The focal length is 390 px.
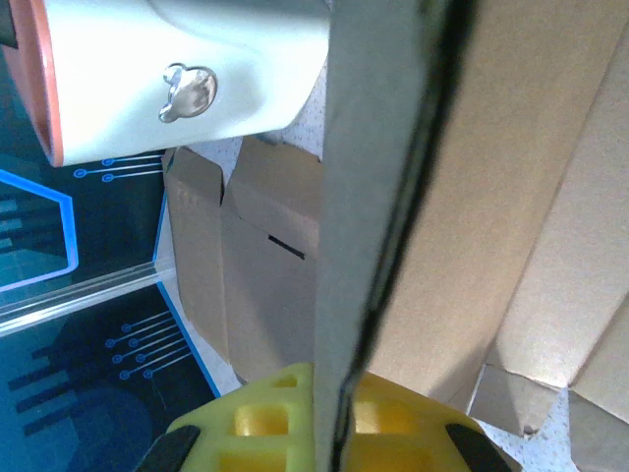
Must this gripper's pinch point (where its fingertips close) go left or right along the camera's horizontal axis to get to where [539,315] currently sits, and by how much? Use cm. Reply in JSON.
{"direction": "right", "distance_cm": 13.8}

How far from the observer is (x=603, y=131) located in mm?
190

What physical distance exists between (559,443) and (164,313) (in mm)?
790

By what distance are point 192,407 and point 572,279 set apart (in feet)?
2.464

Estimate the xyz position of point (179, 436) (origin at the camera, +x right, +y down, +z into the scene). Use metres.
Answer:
(-0.022, 0.031, 0.061)

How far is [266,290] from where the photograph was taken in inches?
18.65

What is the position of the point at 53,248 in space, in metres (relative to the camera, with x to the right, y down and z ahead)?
(-0.460, 0.015, 0.668)

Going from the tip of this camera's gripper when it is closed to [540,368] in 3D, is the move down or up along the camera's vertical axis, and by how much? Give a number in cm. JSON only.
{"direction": "down", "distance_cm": 4.9}

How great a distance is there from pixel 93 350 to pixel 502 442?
756 millimetres

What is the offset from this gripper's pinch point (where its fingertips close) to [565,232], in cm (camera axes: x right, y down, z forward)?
(14.0, -3.9, 12.3)

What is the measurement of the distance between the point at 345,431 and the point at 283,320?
1.355 feet

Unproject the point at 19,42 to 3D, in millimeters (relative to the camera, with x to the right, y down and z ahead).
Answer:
(-176, -117, 226)

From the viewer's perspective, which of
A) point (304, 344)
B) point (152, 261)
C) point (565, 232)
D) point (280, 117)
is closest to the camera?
point (565, 232)

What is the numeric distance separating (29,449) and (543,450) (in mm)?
766

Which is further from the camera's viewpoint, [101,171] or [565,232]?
[101,171]

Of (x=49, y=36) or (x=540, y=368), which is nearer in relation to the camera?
(x=49, y=36)

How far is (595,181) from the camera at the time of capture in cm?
20.0

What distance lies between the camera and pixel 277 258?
43.3 cm

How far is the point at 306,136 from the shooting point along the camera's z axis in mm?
359

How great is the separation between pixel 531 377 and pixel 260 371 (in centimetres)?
38.2

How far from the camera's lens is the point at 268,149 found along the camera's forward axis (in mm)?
391

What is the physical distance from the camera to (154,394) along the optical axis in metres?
0.759

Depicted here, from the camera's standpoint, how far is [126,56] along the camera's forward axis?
0.213 metres

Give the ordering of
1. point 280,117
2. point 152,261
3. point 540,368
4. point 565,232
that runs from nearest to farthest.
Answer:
1. point 565,232
2. point 540,368
3. point 280,117
4. point 152,261

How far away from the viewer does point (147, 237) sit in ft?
2.613

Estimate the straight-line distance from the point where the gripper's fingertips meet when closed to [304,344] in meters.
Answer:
0.370

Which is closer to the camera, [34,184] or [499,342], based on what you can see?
[499,342]
